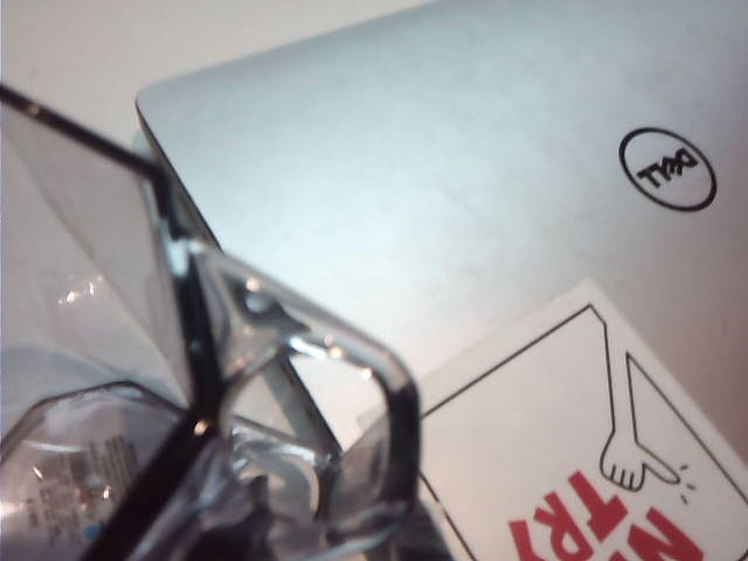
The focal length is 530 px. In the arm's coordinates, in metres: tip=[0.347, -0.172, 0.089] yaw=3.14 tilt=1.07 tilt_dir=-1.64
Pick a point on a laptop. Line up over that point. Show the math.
Laptop: at (433, 166)
Going straight down, the gripper lands at: (320, 536)
Offset right in the image ~ 0.029 m
Offset up in the image ~ 0.115 m
Image right, in the arm's axes = (cos(yaw), sin(yaw)) = (cos(3.14), sin(3.14)) = (-1.000, 0.002)
Image up, in the arm's axes = (-sin(yaw), cos(yaw)) = (-0.002, -1.000)
Move = offset right * image right + offset up * image up = 0.029 * (-1.000, 0.002) + 0.115 * (-0.002, -1.000) = (-0.029, -0.115) m
Target = tip + move = (0.347, -0.172) + (-0.029, -0.115) = (0.318, -0.287) m
Length of the move = sqrt((-0.029)**2 + (-0.115)**2) = 0.119 m
Lined up before moving (within 0.02 m)? 0.119 >= 0.02, so no
